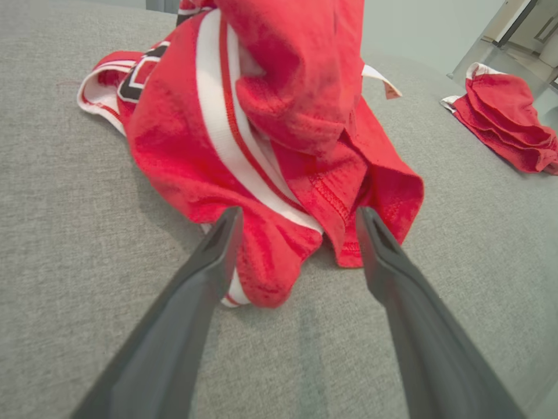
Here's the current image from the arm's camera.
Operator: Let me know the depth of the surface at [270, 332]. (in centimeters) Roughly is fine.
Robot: Maybe 13 centimeters.
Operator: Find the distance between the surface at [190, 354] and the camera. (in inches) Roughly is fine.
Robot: Depth: 3 inches.
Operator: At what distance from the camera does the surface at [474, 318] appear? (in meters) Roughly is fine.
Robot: I'd estimate 0.18 meters.
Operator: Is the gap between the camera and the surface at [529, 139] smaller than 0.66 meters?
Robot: yes
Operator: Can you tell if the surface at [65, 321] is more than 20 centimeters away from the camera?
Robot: no
